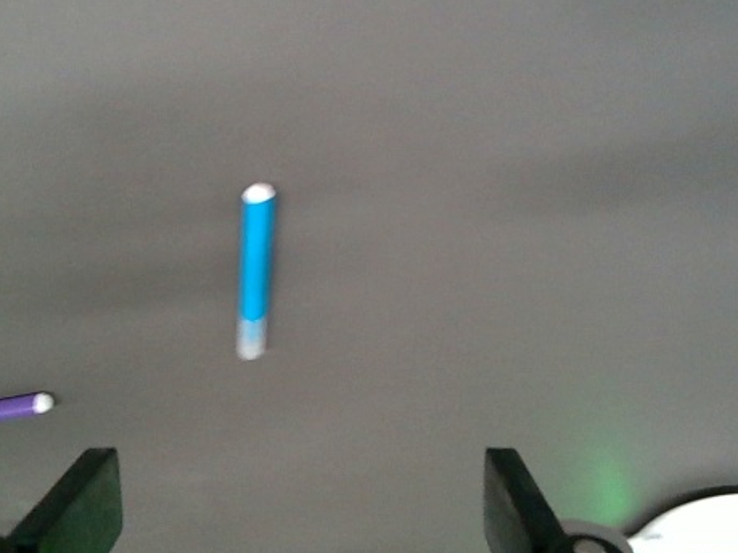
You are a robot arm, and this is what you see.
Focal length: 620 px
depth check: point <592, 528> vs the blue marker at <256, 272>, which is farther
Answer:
point <592, 528>
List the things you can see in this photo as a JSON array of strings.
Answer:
["blue marker", "purple marker", "gripper jaws", "white rounded object", "grey surface"]
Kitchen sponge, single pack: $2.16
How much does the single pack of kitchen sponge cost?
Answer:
The single pack costs $2.16.
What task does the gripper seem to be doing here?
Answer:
Probably reaching to pick up a marker
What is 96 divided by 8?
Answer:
12
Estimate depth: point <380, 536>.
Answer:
~576 mm
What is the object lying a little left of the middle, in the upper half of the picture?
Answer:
It is a bright blue marker with white ends.
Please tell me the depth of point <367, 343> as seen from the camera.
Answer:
~441 mm
